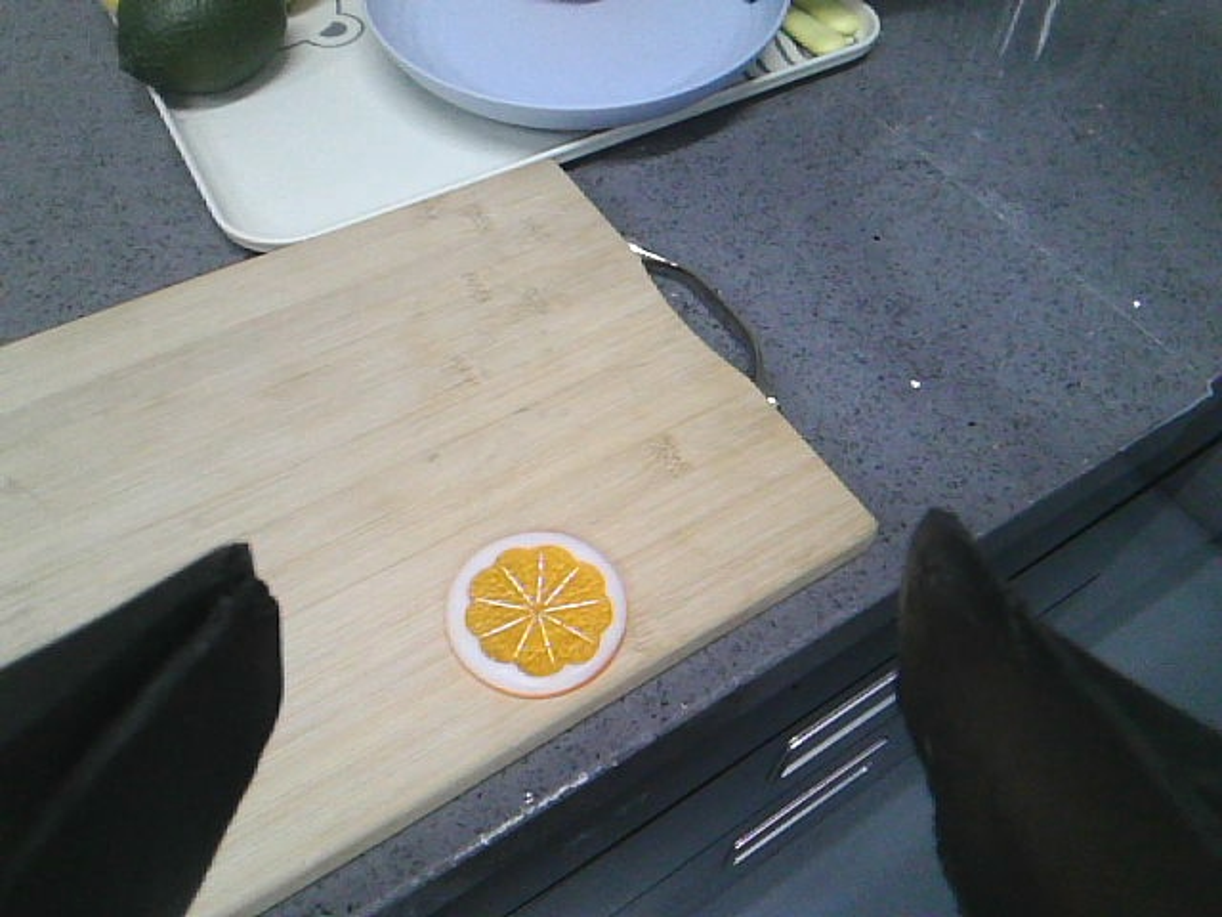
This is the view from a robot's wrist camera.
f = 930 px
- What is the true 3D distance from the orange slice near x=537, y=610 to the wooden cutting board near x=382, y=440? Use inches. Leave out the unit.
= 3.6
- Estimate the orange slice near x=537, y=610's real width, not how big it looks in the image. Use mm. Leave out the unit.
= 58
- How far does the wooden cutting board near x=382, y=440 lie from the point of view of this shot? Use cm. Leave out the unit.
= 34.7
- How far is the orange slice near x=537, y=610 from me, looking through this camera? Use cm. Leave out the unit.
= 30.4
